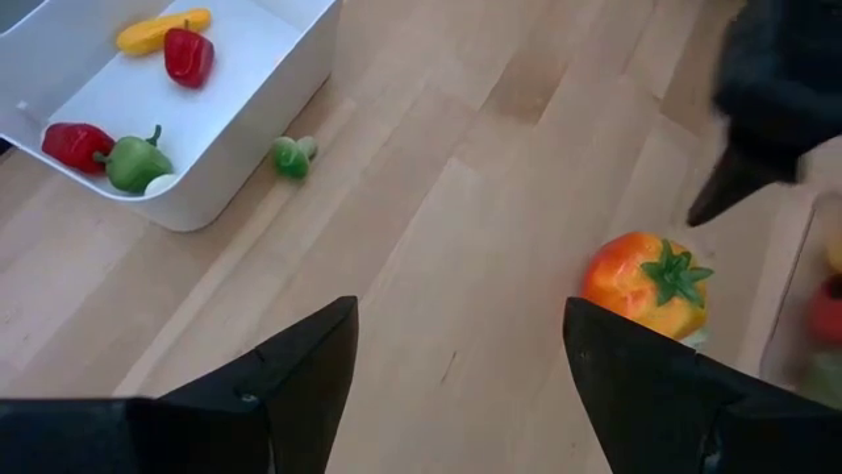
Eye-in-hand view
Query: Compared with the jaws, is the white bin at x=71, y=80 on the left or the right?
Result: Left.
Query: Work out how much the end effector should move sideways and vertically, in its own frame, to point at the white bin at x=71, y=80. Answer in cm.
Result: 24.3 centimetres to the left / 6.0 centimetres up.
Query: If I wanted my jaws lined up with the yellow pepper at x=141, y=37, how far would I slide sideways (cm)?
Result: 20.4 centimetres to the left.
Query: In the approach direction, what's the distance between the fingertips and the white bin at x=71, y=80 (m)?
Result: Roughly 0.198 metres.
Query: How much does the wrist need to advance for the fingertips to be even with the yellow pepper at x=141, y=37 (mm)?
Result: Roughly 221 millimetres.
